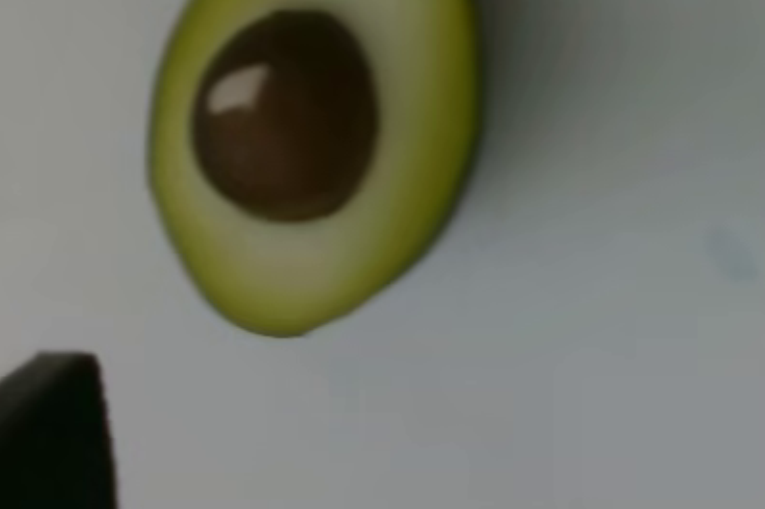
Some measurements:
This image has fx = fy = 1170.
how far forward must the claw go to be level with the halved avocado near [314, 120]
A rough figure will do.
approximately 0.09 m
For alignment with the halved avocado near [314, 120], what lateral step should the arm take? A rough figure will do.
left: 0.04 m
